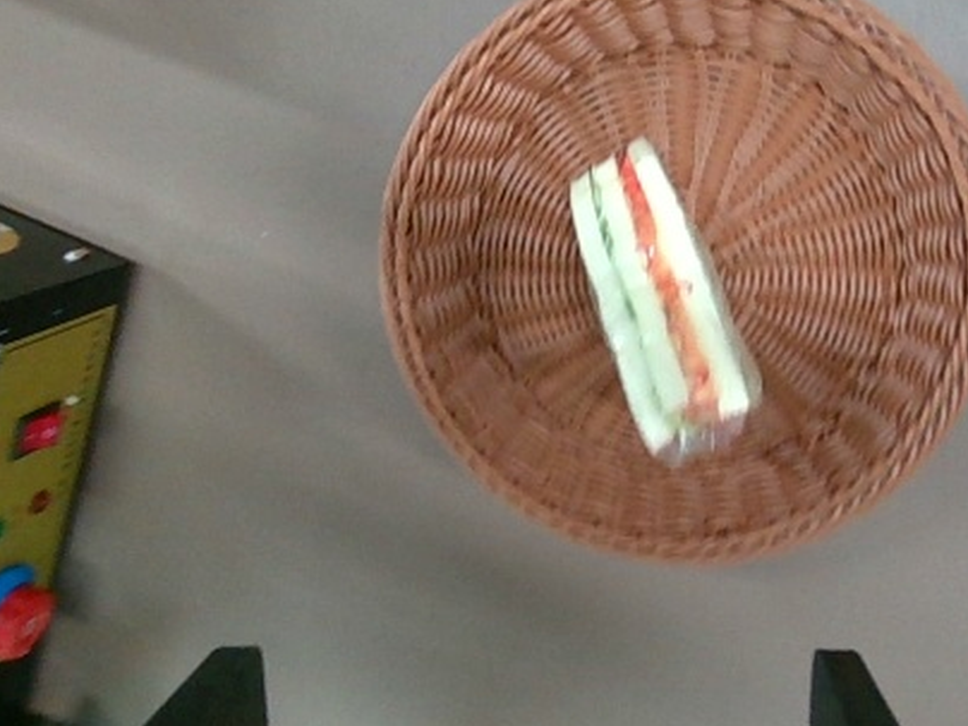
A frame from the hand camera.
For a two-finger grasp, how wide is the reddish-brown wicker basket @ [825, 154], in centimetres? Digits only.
28.9
